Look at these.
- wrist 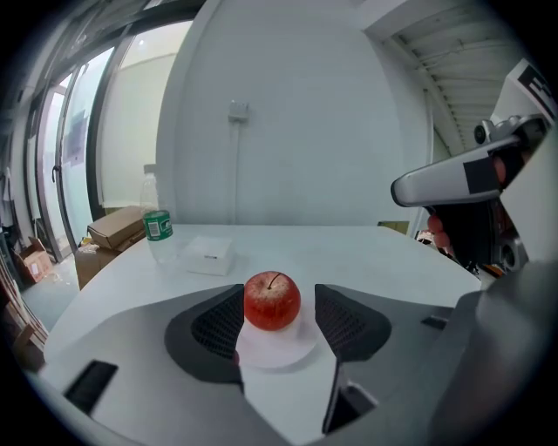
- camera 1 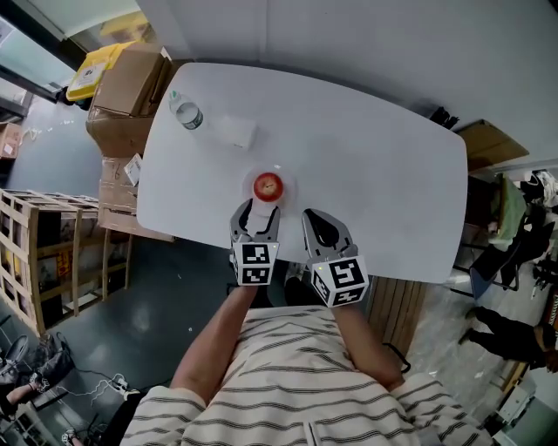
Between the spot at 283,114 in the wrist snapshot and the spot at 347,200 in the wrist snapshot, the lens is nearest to the spot at 283,114 in the wrist snapshot.
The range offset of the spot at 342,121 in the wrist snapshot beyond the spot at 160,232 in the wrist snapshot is 36 cm.
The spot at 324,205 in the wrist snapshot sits 71 cm from the camera.
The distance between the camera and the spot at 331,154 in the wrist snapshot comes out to 64 cm.
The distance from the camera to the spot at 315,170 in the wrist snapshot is 64 cm.
